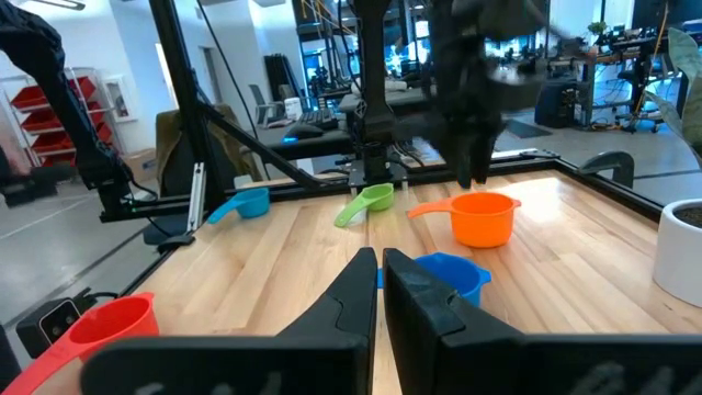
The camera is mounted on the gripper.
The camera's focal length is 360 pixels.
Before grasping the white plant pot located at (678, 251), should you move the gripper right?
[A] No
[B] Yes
B
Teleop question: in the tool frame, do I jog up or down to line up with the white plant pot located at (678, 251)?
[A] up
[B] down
B
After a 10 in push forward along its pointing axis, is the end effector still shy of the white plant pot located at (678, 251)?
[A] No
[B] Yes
A
